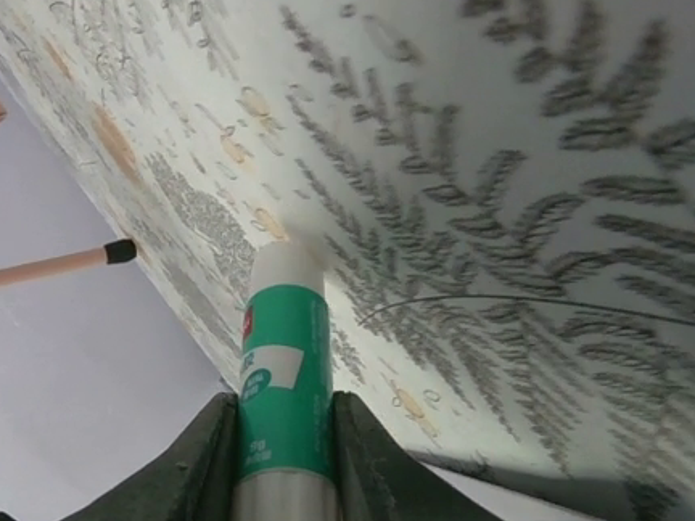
Operator: Which would the camera see as farther away: the spot at <576, 118> or the spot at <337, 412>?
Robot: the spot at <337, 412>
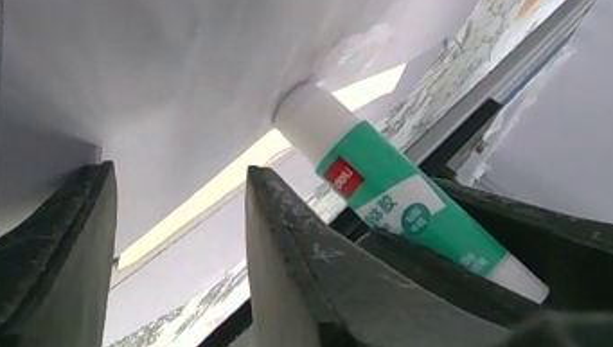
Operator: Which would the camera see as farther away: the spot at <410, 26> or the spot at <248, 36>?
Robot: the spot at <410, 26>
